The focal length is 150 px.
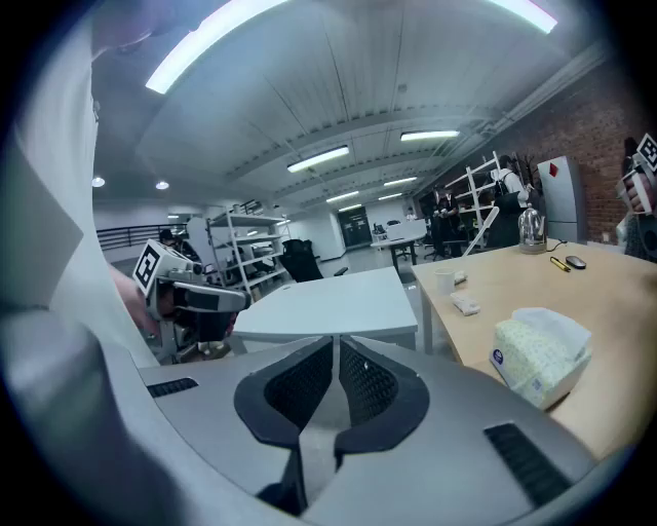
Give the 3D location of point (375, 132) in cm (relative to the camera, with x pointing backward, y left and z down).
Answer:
(-249.9, -77.2, -257.0)

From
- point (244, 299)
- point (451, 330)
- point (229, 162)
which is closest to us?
point (244, 299)

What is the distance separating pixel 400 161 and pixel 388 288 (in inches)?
177.32

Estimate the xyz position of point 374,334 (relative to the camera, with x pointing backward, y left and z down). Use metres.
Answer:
(-0.363, -0.095, 0.184)

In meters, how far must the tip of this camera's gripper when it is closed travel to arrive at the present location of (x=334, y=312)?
0.428

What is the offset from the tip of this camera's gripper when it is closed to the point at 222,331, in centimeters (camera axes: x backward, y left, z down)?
(-6.5, 14.7, 4.2)

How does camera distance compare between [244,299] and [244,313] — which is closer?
[244,299]

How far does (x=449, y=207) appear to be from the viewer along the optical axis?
251.2 cm

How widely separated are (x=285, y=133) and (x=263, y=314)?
2.805 meters

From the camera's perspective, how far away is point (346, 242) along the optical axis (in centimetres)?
594.5

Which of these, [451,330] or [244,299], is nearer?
[244,299]

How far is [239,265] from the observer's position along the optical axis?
7.359ft

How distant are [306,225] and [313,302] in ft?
17.166

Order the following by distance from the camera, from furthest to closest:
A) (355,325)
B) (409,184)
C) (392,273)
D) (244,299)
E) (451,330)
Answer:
(409,184)
(392,273)
(355,325)
(451,330)
(244,299)

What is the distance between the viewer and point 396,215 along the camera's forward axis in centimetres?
552.5

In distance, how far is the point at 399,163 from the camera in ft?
13.510

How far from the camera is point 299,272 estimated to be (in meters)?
1.590

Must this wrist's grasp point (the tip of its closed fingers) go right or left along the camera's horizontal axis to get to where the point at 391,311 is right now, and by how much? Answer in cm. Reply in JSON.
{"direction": "right", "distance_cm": 16.8}

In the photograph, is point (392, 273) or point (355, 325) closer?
point (355, 325)

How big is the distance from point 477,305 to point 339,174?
464.4cm

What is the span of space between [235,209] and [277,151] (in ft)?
4.264

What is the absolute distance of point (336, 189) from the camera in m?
5.106

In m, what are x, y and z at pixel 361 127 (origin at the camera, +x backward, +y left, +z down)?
(-2.069, -0.421, -2.201)

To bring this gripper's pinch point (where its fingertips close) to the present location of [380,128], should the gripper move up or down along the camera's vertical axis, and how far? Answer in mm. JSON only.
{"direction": "up", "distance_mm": 2624}

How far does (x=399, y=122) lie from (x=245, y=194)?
4.028 meters

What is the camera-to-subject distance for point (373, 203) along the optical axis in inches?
220.64

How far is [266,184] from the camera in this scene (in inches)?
149.91
